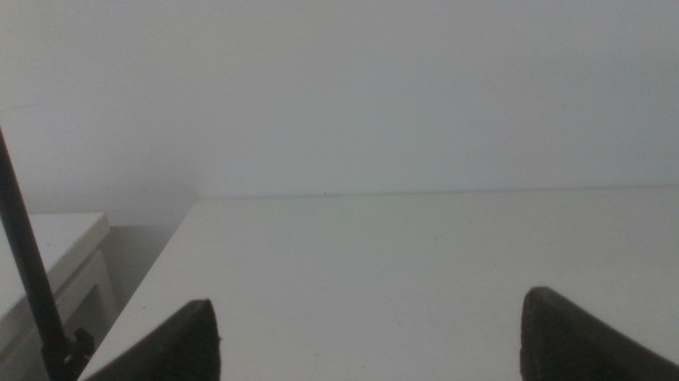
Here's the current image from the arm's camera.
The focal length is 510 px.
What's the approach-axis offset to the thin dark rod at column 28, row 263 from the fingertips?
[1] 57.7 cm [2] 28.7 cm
2
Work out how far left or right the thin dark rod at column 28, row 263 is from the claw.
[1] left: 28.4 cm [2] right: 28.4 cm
1
